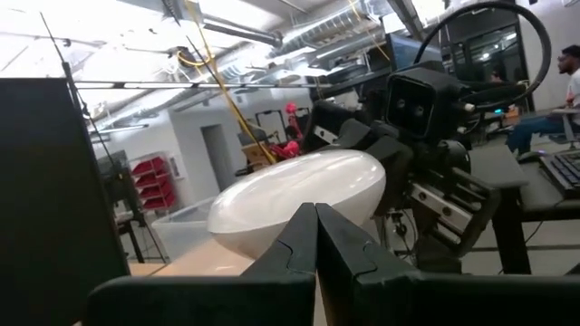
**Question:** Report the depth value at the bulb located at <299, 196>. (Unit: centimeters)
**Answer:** 17.1 centimeters

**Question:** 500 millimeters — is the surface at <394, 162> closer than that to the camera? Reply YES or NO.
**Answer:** YES

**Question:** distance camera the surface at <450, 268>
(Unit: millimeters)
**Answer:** 625 millimeters

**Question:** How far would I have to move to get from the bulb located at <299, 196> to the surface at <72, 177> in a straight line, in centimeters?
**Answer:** 109.5 centimeters

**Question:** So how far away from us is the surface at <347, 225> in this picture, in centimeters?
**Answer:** 8.5 centimeters

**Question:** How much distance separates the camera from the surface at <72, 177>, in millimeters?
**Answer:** 976 millimeters

